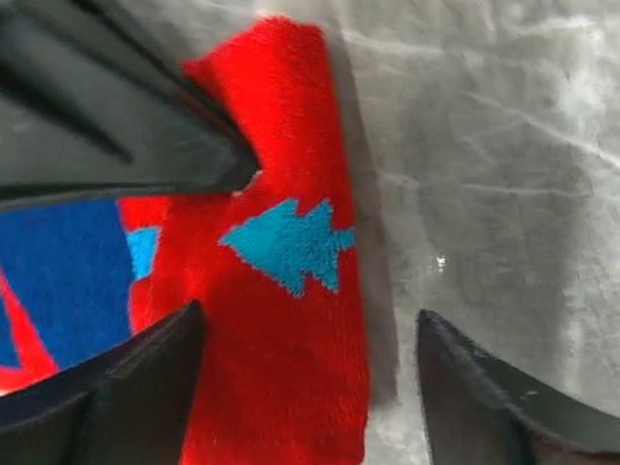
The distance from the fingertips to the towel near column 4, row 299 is 16.6 cm.
